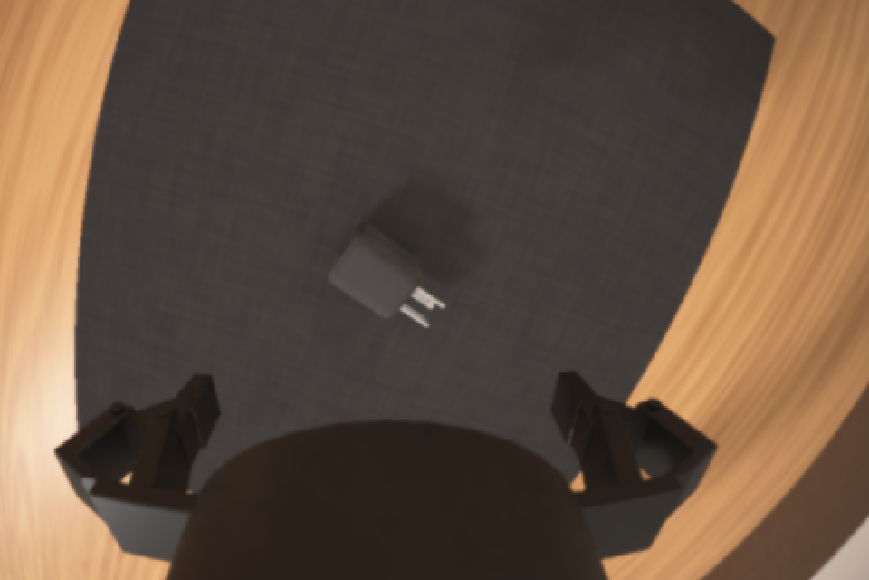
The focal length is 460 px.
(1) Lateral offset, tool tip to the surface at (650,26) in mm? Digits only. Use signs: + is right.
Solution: 144
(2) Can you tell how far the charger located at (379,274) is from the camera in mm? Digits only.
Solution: 209
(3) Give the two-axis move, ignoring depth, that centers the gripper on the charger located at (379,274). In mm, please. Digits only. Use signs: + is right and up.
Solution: (-2, 7)
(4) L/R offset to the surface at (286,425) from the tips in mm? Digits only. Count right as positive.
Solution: -60
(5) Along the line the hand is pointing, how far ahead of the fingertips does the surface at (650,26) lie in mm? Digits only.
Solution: 119
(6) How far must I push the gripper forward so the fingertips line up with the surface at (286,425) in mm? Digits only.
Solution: 108
